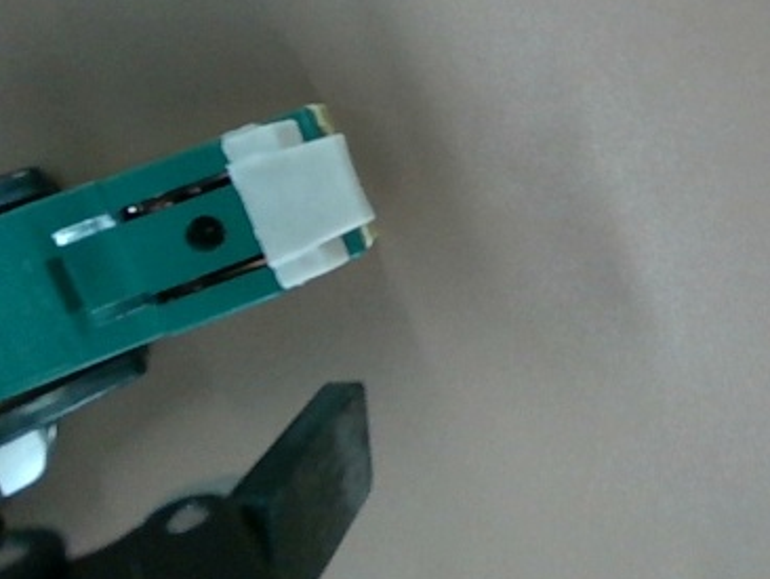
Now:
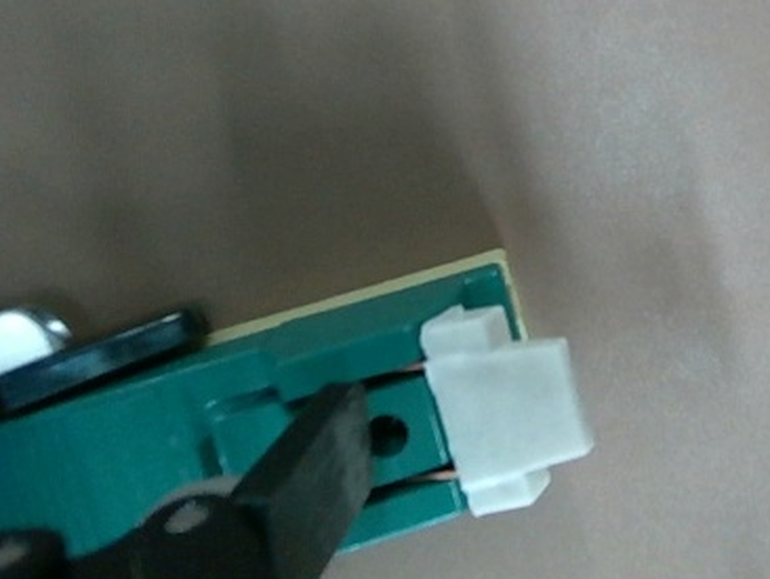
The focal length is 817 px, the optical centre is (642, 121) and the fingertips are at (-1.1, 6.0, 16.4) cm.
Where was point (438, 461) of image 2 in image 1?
[253, 251]
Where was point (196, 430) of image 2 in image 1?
[44, 253]
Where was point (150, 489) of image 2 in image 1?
[10, 307]
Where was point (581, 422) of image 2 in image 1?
[360, 196]
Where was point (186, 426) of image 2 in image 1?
[36, 250]
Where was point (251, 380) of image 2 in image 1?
[89, 207]
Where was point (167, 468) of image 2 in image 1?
[23, 288]
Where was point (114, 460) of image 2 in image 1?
out of view
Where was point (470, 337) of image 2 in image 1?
[262, 141]
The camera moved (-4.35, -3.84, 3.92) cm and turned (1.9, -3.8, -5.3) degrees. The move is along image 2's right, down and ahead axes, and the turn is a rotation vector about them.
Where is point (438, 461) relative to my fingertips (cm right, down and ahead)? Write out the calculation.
Match in image 1: (253, 251)
Lens distortion: small
Corrected for the turn = (253, 251) rotated by (-1.9, 3.8, 5.3) degrees = (305, 241)
Disparity in y = 241 - 461 = -220 px
Pixels from centre = 241 - 121 = 120 px
Depth = (focal length · move down - pixels from centre · move ahead) / disparity = (817 · (-3.84) - 120 · 3.92) / (-220) = (-3137.28 - 470.4) / (-220) = -3607.68 / (-220) = 16.4 cm
Right of the camera = (x - centre x) · depth / focal length = (438 - 642) · 16.4 / 817 = -4.1 cm
Down from the camera = (y - centre y) · depth / focal length = (461 - 121) · 16.4 / 817 = 6.8 cm
Offset = (right, down, depth) - fingertips = (-4.1, 6.8, 16.4) - (-1.1, 6.0, 16.4) = (-3.0, 0.8, 0.0) cm
Between the fingers? maybe
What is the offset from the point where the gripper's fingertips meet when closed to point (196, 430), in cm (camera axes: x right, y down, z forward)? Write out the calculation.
Match in image 1: (44, 253)
Lens distortion: small
Corrected for the turn = (44, 253) rotated by (-1.9, 3.8, 5.3) degrees = (111, 223)
Disparity in y = 223 - 430 = -207 px
Pixels from centre = 223 - 121 = 102 px
Depth = (focal length · move down - pixels from centre · move ahead) / disparity = (817 · (-3.84) - 102 · 3.92) / (-207) = (-3137.28 - 399.84) / (-207) = -3537.12 / (-207) = 17.1 cm
Right of the camera ≈ -9.5 cm
Down from the camera ≈ 6.6 cm
Offset = (right, down, depth) - fingertips = (-9.5, 6.6, 17.1) - (-1.1, 6.0, 16.4) = (-8.4, 0.6, 0.7) cm
Between the fingers? no
